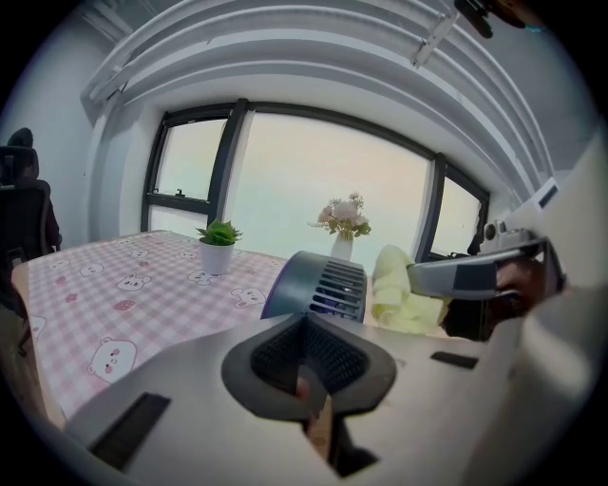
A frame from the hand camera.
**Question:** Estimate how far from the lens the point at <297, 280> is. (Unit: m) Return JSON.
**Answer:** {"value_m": 0.128}

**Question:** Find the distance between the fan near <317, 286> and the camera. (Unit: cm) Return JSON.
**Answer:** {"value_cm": 13.1}

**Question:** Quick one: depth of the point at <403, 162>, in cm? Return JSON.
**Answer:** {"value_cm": 93.0}

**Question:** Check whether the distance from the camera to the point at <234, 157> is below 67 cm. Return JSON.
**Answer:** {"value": false}

